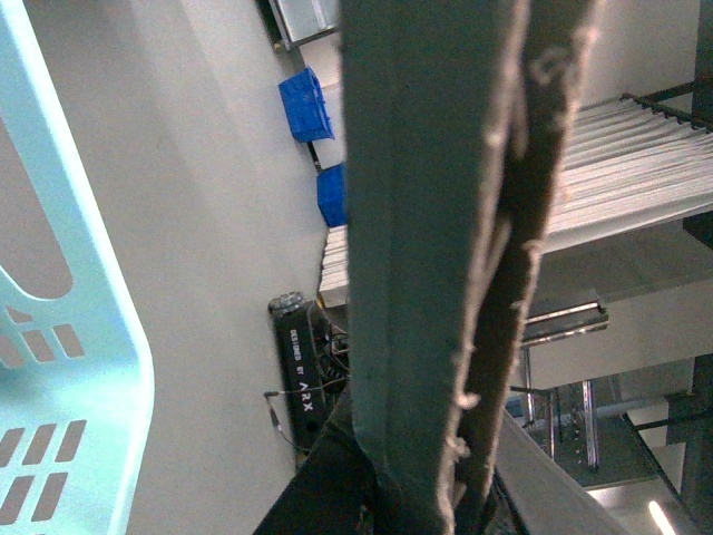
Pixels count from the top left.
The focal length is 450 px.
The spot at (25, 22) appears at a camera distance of 17.1 cm.
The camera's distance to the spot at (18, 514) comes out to 20.2 cm.
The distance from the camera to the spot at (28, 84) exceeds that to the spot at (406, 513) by 10.7 cm.
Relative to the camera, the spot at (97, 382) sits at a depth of 24.3 cm.
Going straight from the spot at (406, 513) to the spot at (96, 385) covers 23.3 cm.
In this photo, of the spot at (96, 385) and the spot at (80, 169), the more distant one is the spot at (96, 385).
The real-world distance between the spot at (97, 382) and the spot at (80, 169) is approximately 11.6 cm.
